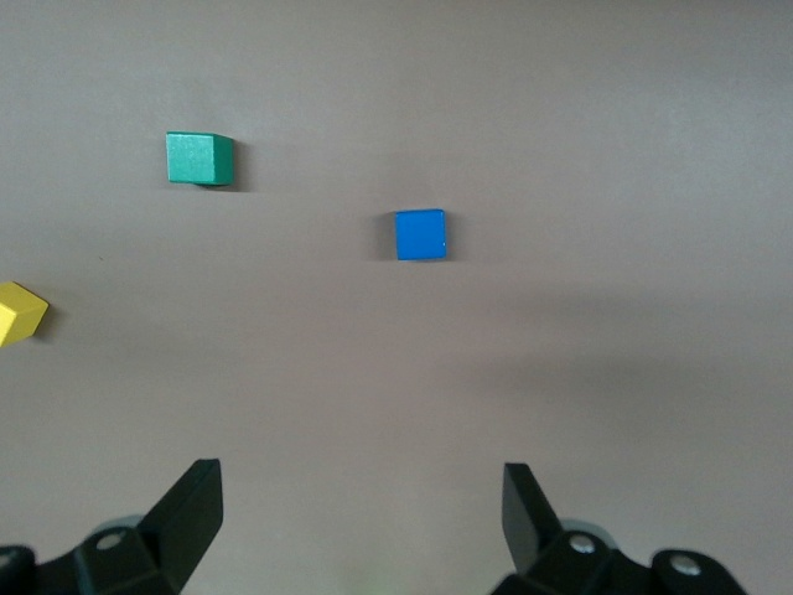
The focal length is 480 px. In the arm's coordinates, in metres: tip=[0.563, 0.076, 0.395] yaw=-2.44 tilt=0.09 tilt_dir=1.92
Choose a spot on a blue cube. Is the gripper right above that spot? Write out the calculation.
Blue cube: pixel (420, 234)
Going straight down, the gripper lands at: (397, 283)
Offset right in the image ~ 0.026 m
Offset up in the image ~ 0.058 m
Image right, in the arm's axes = (cos(yaw), sin(yaw)) = (cos(-2.44), sin(-2.44)) = (-0.764, -0.645)
Image up, in the arm's axes = (-sin(yaw), cos(yaw)) = (0.645, -0.764)
Move = offset right * image right + offset up * image up = 0.026 * (-0.764, -0.645) + 0.058 * (0.645, -0.764) = (0.018, -0.061) m
Target = tip + move = (0.563, 0.076) + (0.018, -0.061) = (0.581, 0.015) m
Length of the move = sqrt(0.018**2 + (-0.061)**2) = 0.064 m
Lined up (within 0.02 m)? 0.064 >= 0.02, so no
